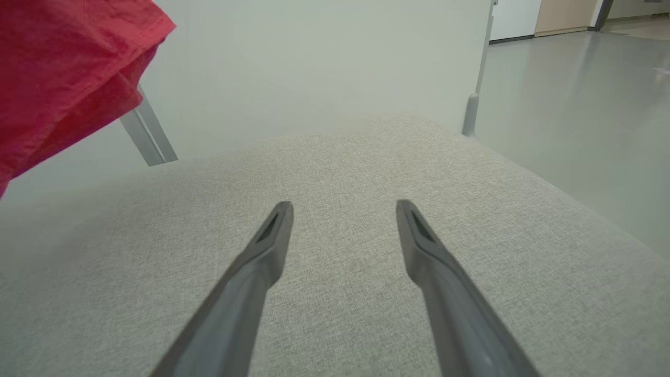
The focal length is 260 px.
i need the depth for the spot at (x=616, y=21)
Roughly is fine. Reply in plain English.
Looks like 112 inches.
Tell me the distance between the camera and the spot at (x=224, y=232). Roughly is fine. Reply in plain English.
I'd say 10 inches.
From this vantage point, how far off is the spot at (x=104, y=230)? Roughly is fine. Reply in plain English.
Roughly 10 inches.
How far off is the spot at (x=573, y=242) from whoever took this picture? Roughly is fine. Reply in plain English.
Roughly 8 inches from the viewpoint.
